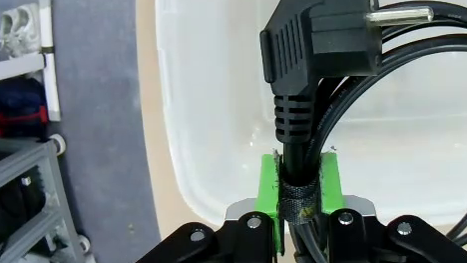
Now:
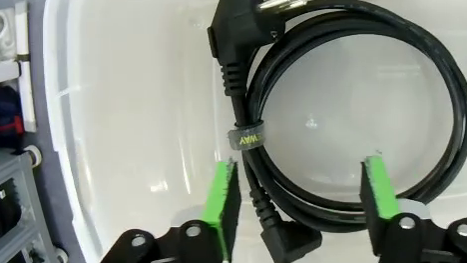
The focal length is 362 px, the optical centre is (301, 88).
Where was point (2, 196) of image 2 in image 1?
[27, 183]
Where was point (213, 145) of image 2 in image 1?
[255, 77]
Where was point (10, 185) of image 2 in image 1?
[35, 172]
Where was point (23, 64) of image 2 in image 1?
[48, 56]
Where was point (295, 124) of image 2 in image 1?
hidden
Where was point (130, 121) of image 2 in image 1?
[200, 47]
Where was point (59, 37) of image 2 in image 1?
out of view
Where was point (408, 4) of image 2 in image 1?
out of view
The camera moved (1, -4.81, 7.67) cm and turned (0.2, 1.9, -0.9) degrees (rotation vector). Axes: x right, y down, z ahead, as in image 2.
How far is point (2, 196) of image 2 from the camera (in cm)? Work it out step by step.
In image 1: (27, 183)
Lens distortion: too large to triangulate
Depth by eye ≈ 96.8 cm
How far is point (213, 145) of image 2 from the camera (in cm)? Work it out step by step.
In image 1: (255, 77)
Lens distortion: small
Without the rotation = (255, 77) rotated by (-0.2, -1.9, 0.9) degrees = (243, 77)
Parallax in y = 77 − 145 = -68 px
Pixels from centre = 77 − 88 = -11 px
Depth = (focal length × move down − pixels from centre × move ahead) ÷ parallax = (362 × (-4.81) − (-11) × 7.67) ÷ (-68) = (-1741.22 − (-84.37)) ÷ (-68) = -1656.85 ÷ (-68) = 24.4 cm
